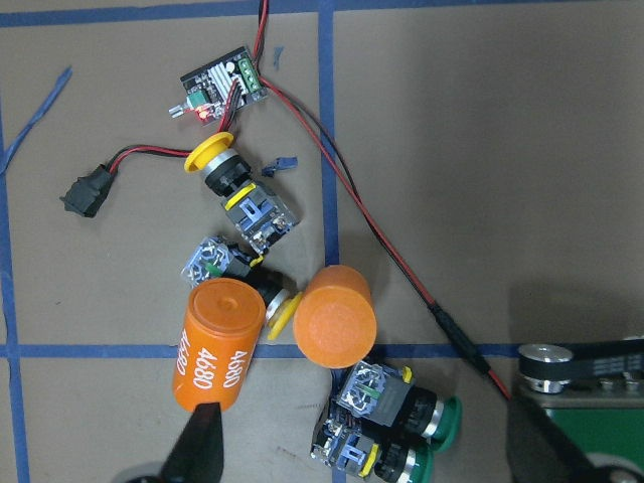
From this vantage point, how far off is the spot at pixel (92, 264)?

Somewhere near 33.7 centimeters.

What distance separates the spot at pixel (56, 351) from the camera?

It's about 34.5 centimeters away.

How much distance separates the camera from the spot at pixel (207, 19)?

Estimated at 31.6 centimeters.

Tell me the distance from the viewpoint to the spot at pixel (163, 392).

Its depth is about 34.5 centimeters.

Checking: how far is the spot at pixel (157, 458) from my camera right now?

Roughly 35.0 centimeters.

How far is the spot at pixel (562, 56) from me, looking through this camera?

The depth is 30.7 centimeters.

